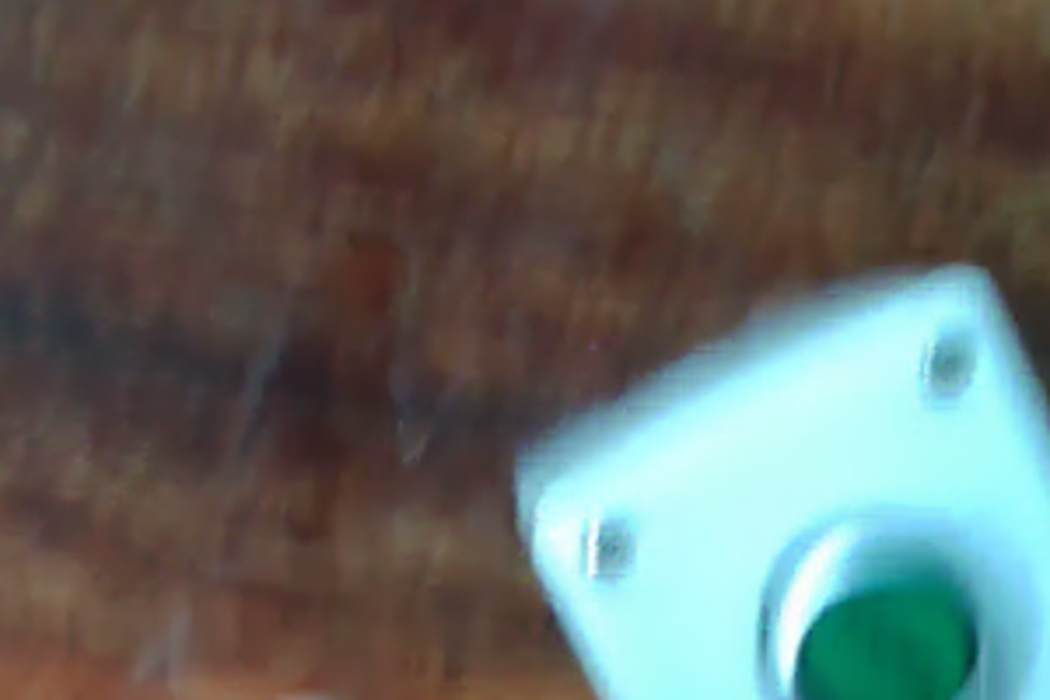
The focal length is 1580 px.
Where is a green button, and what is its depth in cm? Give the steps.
Location: (890, 642)
Edges: (799, 659), (974, 659)
Apparent size = 974 − 799 = 175 px
True size ≈ 2.4 cm
Depth = focal length × true size ÷ apparent size = 1580 × 2.4 ÷ 175 = 21.7 cm
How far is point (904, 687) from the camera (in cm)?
20.8
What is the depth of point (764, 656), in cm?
21.6
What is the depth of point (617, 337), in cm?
28.6
